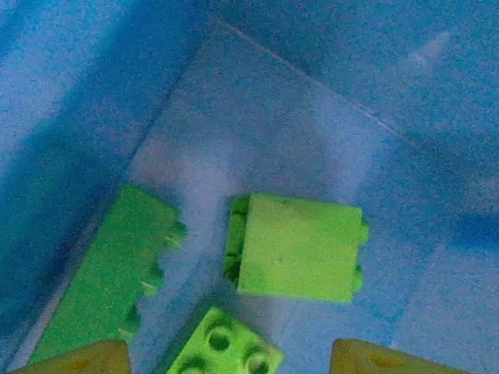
Q: Which side of the green lego at (x=225, y=366), left or right as the camera sees it, would you poke so that it slides farther from the green brick at (x=119, y=269)?
A: left
Q: If we cropped this photo down to only its right half, would the green brick at (x=119, y=269) still be in it?
A: no
